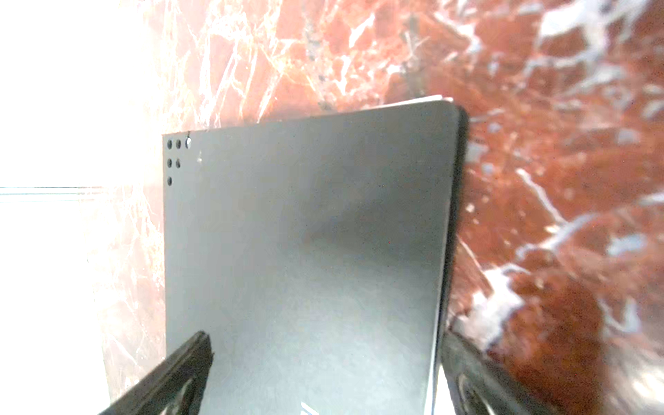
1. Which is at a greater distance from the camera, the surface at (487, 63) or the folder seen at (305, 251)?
The folder seen at (305, 251)
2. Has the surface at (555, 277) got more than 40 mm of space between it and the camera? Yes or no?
Yes
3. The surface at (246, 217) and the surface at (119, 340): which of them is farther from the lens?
The surface at (119, 340)
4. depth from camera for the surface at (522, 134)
78 mm
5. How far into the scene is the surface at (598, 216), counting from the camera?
69 mm
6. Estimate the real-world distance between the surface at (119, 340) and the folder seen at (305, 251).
548 mm
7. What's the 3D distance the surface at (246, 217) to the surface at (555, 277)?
150 mm
